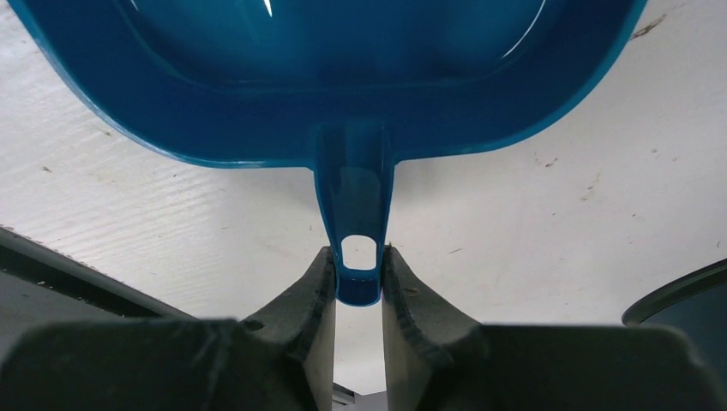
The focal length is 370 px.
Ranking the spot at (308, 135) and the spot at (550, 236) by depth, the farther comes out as the spot at (550, 236).
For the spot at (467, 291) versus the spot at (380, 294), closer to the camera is the spot at (380, 294).
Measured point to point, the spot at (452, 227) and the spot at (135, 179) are 14.0 centimeters apart.
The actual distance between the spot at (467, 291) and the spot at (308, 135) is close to 20.6 centimeters.
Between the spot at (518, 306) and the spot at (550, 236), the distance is 11.7 centimeters.
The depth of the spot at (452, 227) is 18.7 centimeters.
